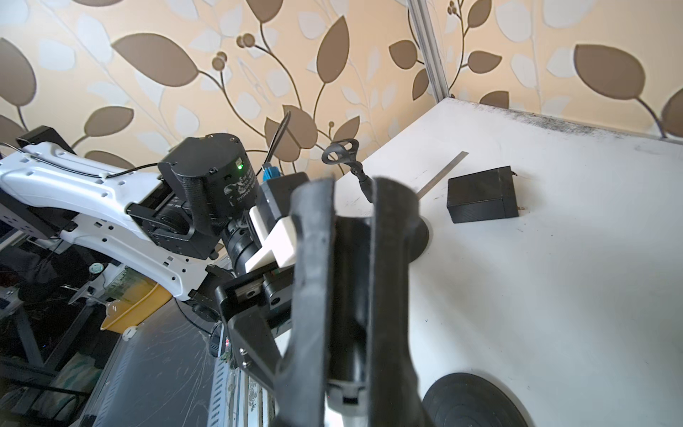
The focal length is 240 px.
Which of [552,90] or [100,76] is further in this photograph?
[100,76]

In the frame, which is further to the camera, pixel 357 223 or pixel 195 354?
pixel 195 354

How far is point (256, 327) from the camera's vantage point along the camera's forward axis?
0.532 feet

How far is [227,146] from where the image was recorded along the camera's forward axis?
22.2 cm

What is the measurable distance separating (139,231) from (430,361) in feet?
1.281

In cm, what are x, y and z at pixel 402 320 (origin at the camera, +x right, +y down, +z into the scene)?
(1.5, 2.8, 6.5)

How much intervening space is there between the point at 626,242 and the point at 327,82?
665 millimetres

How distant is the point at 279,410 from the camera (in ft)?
0.199

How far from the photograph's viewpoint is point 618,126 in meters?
0.398

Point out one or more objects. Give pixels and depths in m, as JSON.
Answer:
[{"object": "loose mic clip", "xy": [339, 151], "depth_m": 0.351}, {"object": "black box", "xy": [480, 194], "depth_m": 0.391}, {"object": "thin metal strip", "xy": [441, 173], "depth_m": 0.533}]

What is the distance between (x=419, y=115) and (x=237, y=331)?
0.804m

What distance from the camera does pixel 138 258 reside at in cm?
40.4

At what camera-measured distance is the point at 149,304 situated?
30.57 inches

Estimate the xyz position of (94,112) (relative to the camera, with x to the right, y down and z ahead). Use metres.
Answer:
(-0.592, -0.212, 0.560)

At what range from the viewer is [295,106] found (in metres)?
0.680

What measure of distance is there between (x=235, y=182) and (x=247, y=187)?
1.3cm

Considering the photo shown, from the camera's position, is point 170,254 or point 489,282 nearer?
point 489,282

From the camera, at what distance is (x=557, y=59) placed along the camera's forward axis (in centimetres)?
42.5
